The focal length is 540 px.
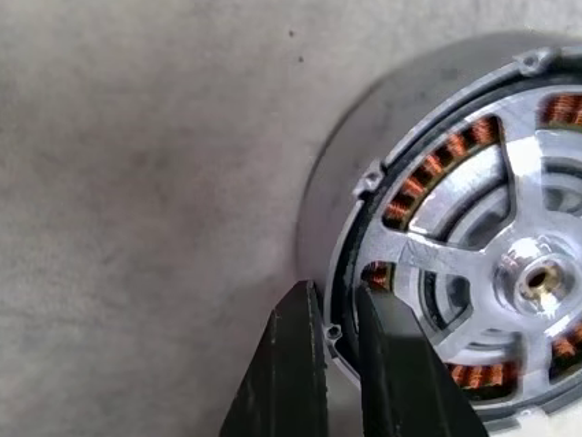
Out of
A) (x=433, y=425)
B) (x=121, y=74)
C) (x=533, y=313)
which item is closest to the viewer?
(x=433, y=425)

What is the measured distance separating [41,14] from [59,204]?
0.097 ft

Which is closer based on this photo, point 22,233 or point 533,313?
point 22,233

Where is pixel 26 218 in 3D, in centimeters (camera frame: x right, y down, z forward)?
(-4.3, 0.0, 8.7)

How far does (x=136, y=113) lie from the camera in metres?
0.09

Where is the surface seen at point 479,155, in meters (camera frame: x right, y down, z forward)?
(0.034, -0.011, 0.098)

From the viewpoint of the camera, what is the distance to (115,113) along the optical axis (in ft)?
0.29

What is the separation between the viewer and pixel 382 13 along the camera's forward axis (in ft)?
0.35

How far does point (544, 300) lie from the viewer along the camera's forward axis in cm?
11.0

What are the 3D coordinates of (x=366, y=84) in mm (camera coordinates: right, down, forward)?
(15, -27, 110)

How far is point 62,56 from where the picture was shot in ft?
0.27

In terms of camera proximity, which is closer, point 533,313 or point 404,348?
point 404,348

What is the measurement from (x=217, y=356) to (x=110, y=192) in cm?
4.3

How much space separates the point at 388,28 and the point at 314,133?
2.6 centimetres

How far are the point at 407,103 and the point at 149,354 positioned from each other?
67 millimetres

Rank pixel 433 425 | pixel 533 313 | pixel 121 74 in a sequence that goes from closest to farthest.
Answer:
pixel 433 425, pixel 121 74, pixel 533 313

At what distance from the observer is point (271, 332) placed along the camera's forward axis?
8.1 centimetres

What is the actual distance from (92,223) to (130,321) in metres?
0.02

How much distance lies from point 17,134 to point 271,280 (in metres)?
0.06

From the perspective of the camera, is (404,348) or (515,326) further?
(515,326)

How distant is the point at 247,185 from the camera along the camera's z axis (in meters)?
0.10

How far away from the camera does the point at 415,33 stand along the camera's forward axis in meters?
0.11

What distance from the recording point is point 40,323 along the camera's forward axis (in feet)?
0.31
